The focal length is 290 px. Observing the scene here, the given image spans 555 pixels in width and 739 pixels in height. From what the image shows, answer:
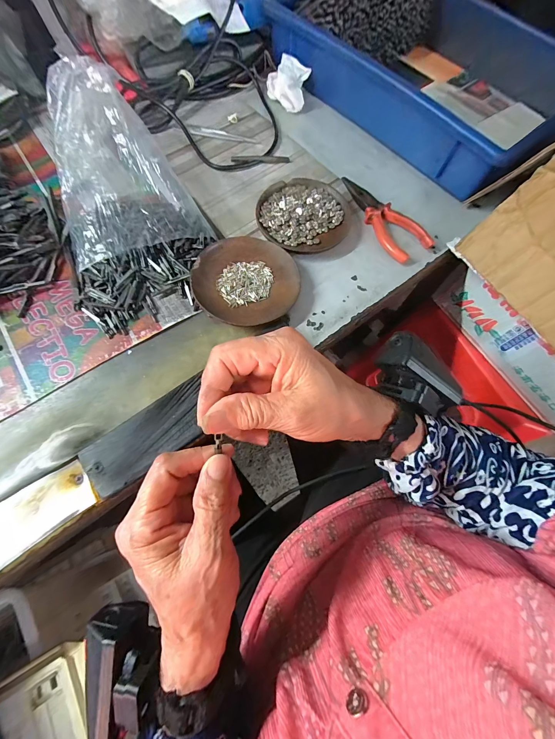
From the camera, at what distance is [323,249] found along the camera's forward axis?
352mm

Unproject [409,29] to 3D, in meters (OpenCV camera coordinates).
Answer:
(0.217, -0.561, 0.480)

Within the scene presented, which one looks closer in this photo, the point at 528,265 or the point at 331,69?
the point at 528,265

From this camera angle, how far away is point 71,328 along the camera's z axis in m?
0.305

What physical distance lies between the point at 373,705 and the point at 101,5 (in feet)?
2.534

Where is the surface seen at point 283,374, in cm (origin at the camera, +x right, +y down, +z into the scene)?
(0.3, 0.3, 17.3)

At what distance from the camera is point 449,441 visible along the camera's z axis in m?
0.228

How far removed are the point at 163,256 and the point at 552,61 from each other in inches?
24.66

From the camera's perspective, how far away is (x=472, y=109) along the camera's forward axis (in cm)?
45.9

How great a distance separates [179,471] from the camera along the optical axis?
0.176 m

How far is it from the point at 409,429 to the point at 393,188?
1.186 feet

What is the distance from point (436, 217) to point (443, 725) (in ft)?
1.549

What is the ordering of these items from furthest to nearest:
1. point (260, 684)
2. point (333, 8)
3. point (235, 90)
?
point (235, 90) → point (333, 8) → point (260, 684)

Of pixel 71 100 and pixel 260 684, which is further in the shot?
pixel 71 100

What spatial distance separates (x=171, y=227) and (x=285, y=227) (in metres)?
0.130

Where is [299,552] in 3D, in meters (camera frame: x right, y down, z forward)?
(0.024, 0.199, 0.316)

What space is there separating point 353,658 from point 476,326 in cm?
44.2

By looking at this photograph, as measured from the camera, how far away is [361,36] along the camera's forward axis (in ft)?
1.417

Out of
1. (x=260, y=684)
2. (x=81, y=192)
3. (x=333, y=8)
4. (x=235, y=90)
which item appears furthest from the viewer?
(x=235, y=90)

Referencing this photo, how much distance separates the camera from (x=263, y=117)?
1.429 ft

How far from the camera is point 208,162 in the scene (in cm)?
39.9

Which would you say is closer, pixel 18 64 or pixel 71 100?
pixel 71 100

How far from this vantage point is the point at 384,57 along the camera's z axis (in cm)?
48.2
